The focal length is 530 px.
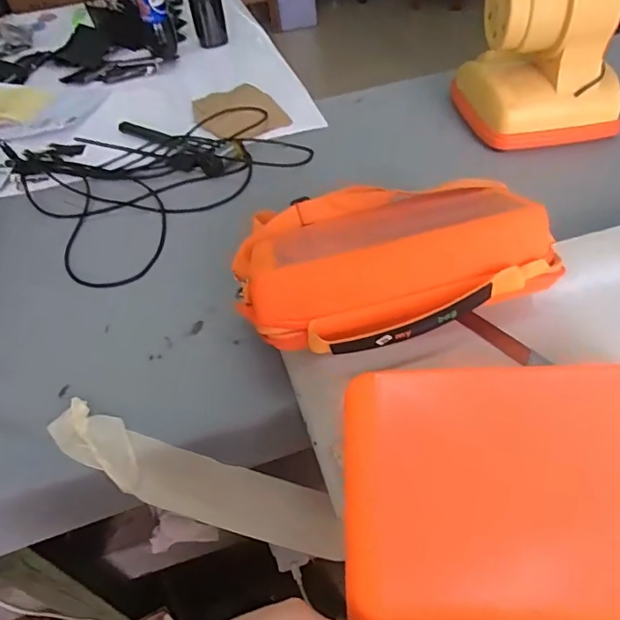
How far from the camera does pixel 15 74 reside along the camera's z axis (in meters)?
1.10

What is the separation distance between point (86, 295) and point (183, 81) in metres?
0.61

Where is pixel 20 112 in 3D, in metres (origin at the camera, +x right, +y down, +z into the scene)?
(-0.508, -0.344, 0.965)

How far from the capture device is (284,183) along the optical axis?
0.76 metres

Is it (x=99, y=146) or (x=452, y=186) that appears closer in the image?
(x=452, y=186)

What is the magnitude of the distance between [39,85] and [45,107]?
12.6 cm

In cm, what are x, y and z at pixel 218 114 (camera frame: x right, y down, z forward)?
(-15.0, -32.0, 90.0)

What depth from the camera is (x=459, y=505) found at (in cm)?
34.5

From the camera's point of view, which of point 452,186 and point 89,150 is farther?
point 89,150

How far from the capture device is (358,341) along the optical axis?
413mm

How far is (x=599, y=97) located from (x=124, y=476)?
0.77 metres

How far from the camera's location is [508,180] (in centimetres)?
80.0

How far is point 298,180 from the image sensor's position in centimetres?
77.0

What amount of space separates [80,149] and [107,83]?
25.6cm

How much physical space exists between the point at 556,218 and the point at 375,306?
558 millimetres

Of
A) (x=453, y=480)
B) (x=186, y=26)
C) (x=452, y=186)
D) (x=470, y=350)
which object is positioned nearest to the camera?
(x=453, y=480)

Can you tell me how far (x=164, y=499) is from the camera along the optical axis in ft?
1.51

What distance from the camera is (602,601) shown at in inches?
12.24

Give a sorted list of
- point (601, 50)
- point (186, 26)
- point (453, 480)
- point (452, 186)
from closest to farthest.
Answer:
point (453, 480)
point (452, 186)
point (601, 50)
point (186, 26)

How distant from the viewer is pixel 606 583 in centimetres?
31.7

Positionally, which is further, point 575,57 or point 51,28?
point 51,28

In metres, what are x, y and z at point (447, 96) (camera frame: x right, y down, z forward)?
(0.231, -0.353, 0.904)

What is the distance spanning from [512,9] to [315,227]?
0.39 m
